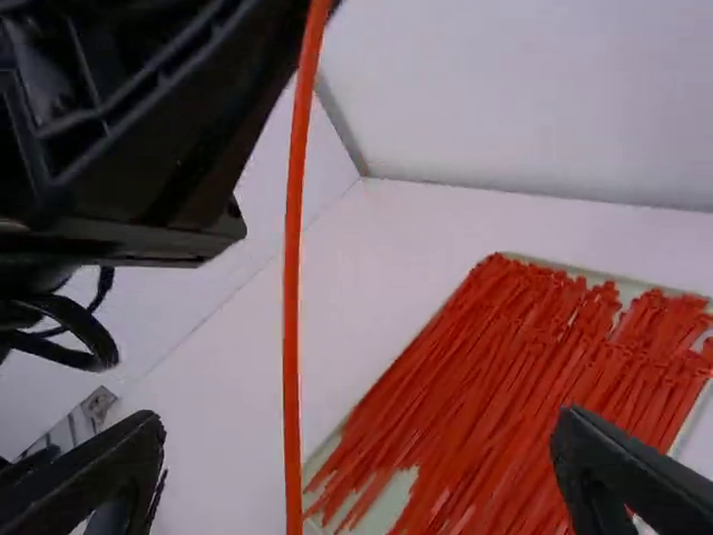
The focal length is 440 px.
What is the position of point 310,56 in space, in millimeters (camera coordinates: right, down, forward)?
(-11, -51, 102)

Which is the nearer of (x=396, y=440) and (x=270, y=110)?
(x=270, y=110)

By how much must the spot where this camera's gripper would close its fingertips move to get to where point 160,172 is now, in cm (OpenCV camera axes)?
(-4.7, -5.8, 0.8)

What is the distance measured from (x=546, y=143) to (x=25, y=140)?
23.76 inches

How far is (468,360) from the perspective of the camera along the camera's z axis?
456mm

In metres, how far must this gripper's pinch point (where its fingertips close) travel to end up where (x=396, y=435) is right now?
0.362

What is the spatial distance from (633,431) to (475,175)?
475 millimetres

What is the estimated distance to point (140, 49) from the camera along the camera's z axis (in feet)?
0.373

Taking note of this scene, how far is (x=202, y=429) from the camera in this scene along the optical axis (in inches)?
22.57

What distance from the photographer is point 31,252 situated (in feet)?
0.346

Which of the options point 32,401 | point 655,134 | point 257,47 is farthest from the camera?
point 32,401

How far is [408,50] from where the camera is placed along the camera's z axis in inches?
25.18

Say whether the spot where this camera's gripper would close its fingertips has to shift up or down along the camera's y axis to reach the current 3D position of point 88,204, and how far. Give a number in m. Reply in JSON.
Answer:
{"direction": "up", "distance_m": 0.050}

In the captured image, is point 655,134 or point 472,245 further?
point 472,245

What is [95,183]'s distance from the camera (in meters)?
0.094

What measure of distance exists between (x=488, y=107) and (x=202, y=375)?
57.3 centimetres

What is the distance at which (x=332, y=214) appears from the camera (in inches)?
33.87

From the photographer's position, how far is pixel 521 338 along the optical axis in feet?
1.462

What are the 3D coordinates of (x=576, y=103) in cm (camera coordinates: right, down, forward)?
(25.9, -20.1, 51.3)

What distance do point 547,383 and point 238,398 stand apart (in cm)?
38.9

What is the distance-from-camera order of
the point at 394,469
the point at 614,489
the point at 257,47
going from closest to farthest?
the point at 614,489 → the point at 257,47 → the point at 394,469

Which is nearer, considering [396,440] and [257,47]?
[257,47]

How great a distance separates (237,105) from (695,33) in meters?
0.476

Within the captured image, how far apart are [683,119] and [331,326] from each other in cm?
46.8

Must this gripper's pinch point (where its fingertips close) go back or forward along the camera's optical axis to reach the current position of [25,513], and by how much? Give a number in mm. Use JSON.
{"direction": "back", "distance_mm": 37}

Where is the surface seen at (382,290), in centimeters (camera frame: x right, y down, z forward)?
(3.5, 2.5, 61.8)

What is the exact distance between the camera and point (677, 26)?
397 millimetres
